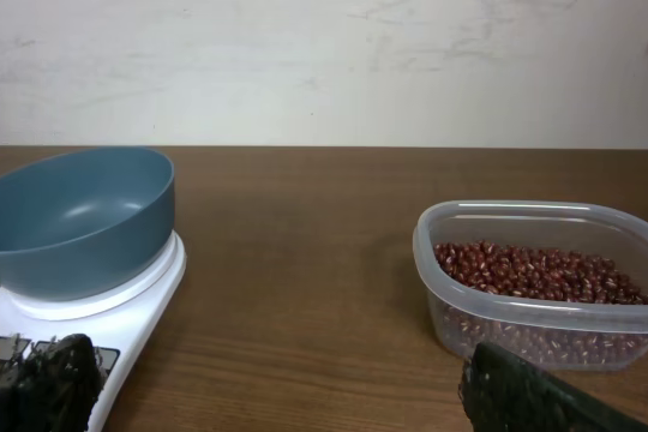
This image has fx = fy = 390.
Query: How far to the left or right of where the gripper is pointing is the bowl @ (61,228)? No need to be exact.
Result: Roughly 214 millimeters to the left for the bowl @ (61,228).
Query: Determine how far the end effector tips are from the white scale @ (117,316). No need to be exact.
Result: Something like 245 millimeters.
Query: What depth would a depth sensor at the camera report for the bowl @ (61,228)? No need to be exact.
Result: 366 millimeters from the camera.
